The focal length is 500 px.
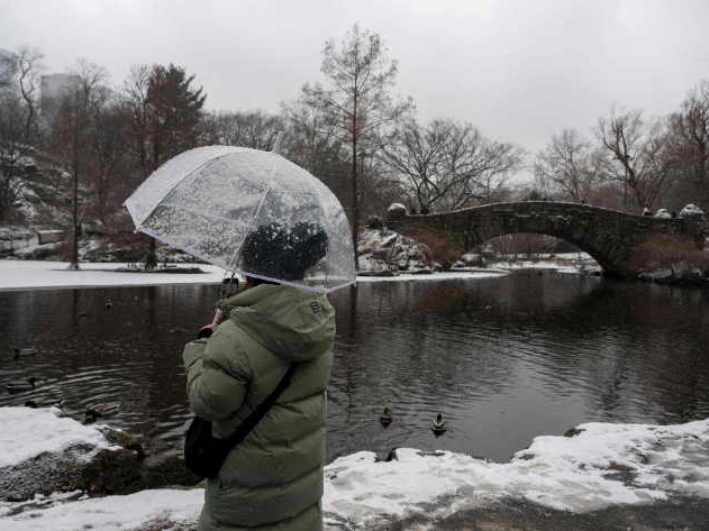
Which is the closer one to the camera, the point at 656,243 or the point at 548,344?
the point at 548,344

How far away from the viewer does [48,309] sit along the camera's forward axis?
13.0 meters

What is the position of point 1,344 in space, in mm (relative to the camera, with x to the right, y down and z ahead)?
(-6482, 1444, 9093)

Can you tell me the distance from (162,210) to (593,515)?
3634 millimetres

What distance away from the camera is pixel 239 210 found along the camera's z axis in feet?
7.90

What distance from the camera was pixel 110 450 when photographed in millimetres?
4329

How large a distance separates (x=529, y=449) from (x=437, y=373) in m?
3.44

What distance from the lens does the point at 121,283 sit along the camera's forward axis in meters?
19.8

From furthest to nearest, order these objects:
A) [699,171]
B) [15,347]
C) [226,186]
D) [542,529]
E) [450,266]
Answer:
[699,171] > [450,266] > [15,347] > [542,529] > [226,186]

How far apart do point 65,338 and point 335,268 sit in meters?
9.23

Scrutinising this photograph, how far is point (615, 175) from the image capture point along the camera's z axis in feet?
183

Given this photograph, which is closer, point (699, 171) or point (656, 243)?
point (656, 243)

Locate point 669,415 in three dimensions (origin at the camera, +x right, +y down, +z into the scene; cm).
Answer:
(431, 207, 703)

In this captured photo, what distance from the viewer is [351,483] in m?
4.21

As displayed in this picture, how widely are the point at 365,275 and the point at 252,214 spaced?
26.7m

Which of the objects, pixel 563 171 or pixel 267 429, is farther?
pixel 563 171

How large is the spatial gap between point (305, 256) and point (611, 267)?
130ft

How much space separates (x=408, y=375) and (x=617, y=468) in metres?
4.09

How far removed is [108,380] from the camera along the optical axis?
7373 mm

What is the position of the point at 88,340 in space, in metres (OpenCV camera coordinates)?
(-5.20, 1.47, 9.71)

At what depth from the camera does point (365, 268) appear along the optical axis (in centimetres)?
3115

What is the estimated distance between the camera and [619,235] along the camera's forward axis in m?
35.2

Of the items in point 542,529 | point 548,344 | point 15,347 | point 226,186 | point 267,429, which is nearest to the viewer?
point 267,429
